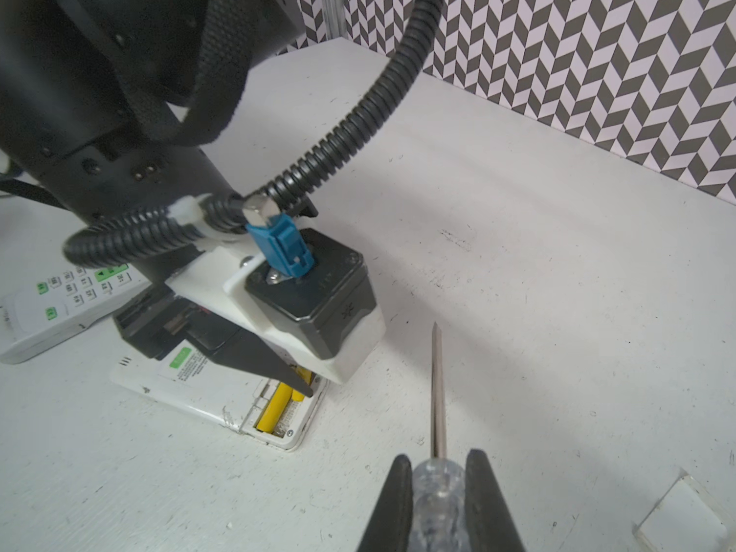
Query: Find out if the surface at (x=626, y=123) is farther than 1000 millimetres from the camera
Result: no
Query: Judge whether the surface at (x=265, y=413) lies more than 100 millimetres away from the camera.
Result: yes
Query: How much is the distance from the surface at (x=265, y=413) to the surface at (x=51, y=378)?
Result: 165 millimetres or so.
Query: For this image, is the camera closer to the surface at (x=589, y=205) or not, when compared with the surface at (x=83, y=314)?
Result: no
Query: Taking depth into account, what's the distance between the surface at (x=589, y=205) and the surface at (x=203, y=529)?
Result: About 451 millimetres.
